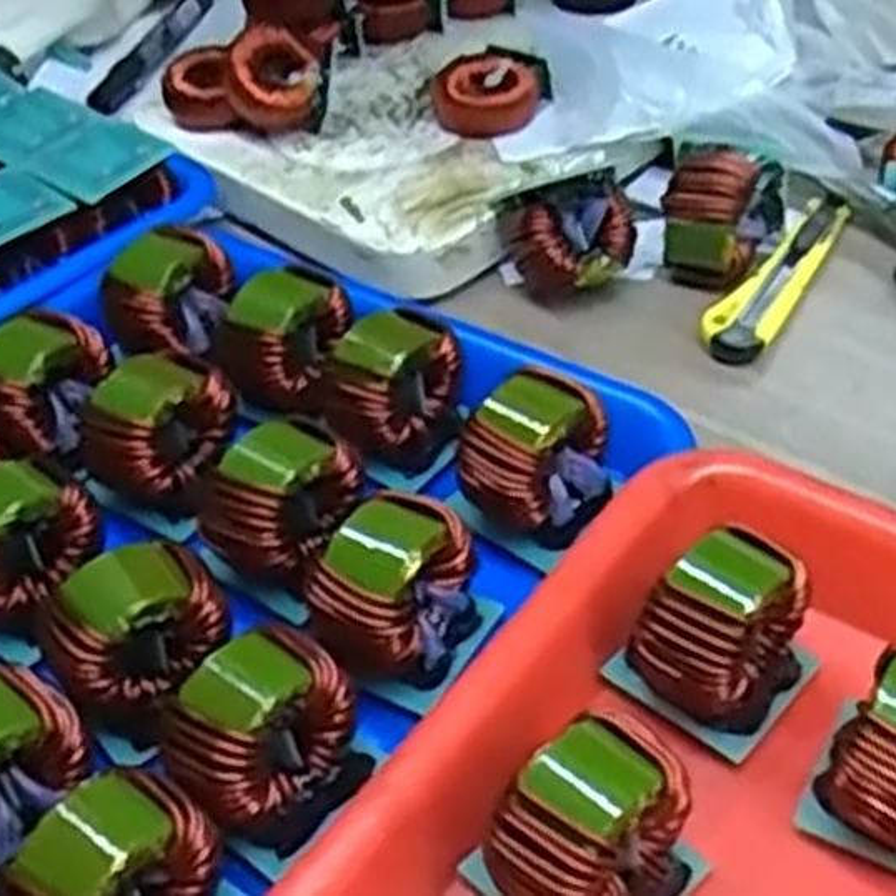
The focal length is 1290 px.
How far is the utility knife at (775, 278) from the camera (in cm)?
51.3
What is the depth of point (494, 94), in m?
0.555
